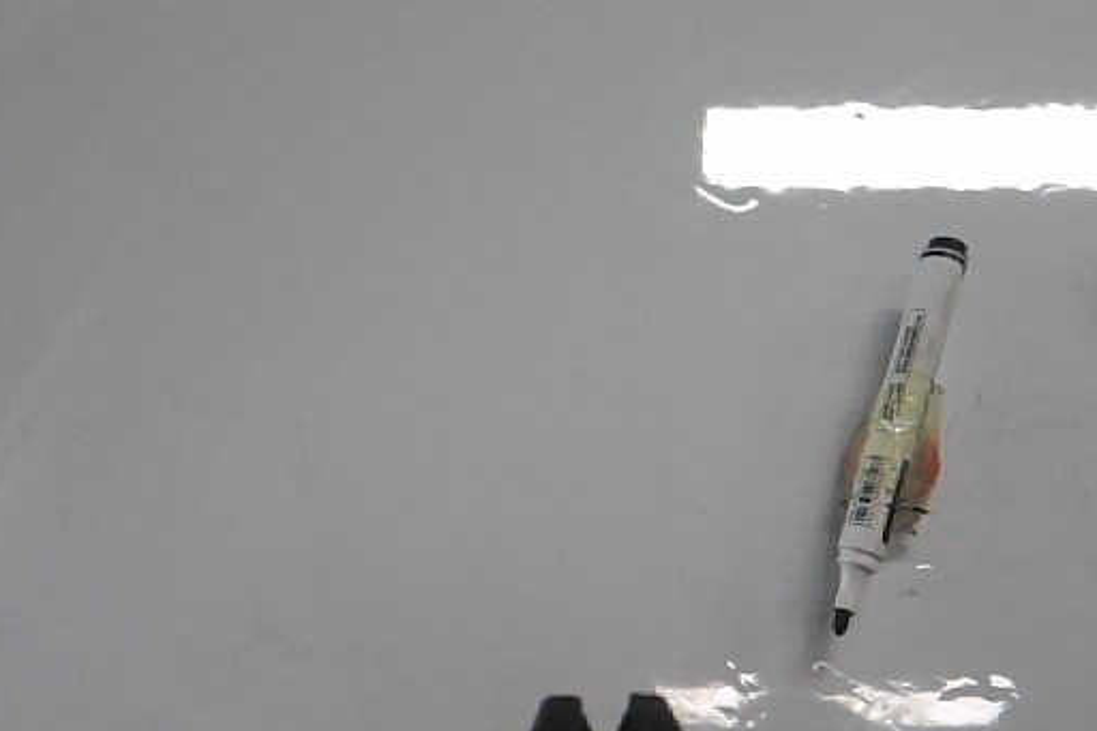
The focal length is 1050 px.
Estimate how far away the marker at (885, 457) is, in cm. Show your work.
True size: about 13.5 cm
Endpoints: (833, 627), (954, 238)
Apparent size = sqrt((954 - 833)^2 + (627 - 238)^2) = 407 px
Distance = focal length * true size / apparent size = 1050 * 13.5 / 407 = 34.8 cm
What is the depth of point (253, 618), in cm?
34.2
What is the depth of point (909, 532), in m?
0.352
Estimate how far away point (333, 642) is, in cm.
34.1
